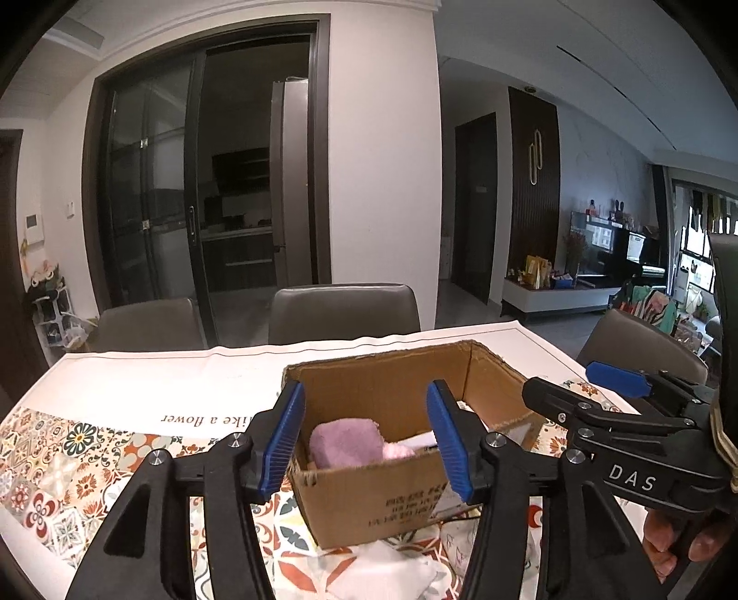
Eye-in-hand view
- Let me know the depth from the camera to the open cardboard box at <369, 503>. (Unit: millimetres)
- 186 millimetres from the camera.
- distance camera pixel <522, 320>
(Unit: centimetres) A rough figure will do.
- Depth: 228 centimetres.
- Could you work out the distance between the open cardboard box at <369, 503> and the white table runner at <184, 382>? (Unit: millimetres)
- Approximately 474 millimetres.
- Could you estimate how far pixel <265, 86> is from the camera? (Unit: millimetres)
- It's about 2055 millimetres away.
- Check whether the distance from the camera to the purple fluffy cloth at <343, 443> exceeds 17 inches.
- No.
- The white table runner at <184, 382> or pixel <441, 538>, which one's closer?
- It's pixel <441, 538>.
